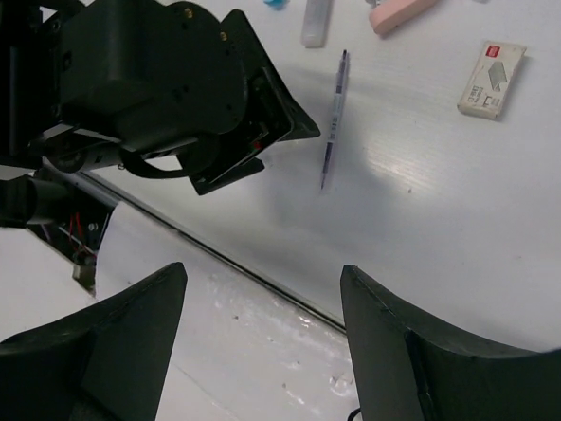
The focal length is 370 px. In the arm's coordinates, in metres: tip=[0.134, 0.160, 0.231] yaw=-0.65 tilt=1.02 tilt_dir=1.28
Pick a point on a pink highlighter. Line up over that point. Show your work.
Pink highlighter: pixel (396, 14)
Going straight down, the gripper lands at: (390, 258)
Gap right in the picture ≈ 0.014 m
Gap up in the picture ≈ 0.214 m
Picture right, in the arm's axes = (cos(yaw), sin(yaw)) = (cos(-0.65), sin(-0.65)) = (0.796, -0.605)
Picture up, in the arm's axes = (-sin(yaw), cos(yaw)) = (0.605, 0.796)
Move = gap right * picture right + gap up * picture up = 0.014 * (0.796, -0.605) + 0.214 * (0.605, 0.796) = (0.141, 0.162) m
Goal = tip + move = (0.134, 0.160) + (0.141, 0.162) = (0.275, 0.322) m
Distance to move = sqrt(0.141^2 + 0.162^2) = 0.215 m
Lined up before moving (within 0.02 m)? 0.215 >= 0.02, so no
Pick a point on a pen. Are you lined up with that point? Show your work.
Pen: pixel (344, 64)
Going straight down, the gripper lands at: (390, 258)
Gap right in the picture ≈ -0.039 m
Gap up in the picture ≈ 0.189 m
Picture right, in the arm's axes = (cos(yaw), sin(yaw)) = (cos(-0.65), sin(-0.65)) = (0.796, -0.605)
Picture up, in the arm's axes = (-sin(yaw), cos(yaw)) = (0.605, 0.796)
Move = gap right * picture right + gap up * picture up = -0.039 * (0.796, -0.605) + 0.189 * (0.605, 0.796) = (0.083, 0.174) m
Goal = tip + move = (0.134, 0.160) + (0.083, 0.174) = (0.217, 0.334) m
Distance to move = sqrt(0.083^2 + 0.174^2) = 0.193 m
Lined up (within 0.02 m)? 0.193 >= 0.02, so no
